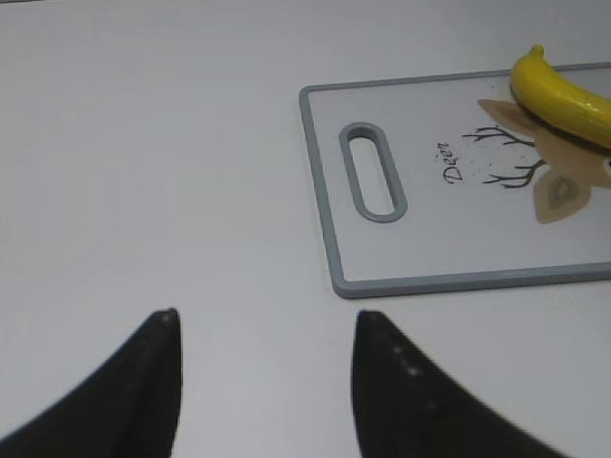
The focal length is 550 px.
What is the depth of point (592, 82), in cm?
50.6
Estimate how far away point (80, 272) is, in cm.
40.6
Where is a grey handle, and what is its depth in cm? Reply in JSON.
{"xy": [361, 130], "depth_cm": 48.1}
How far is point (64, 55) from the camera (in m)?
0.586
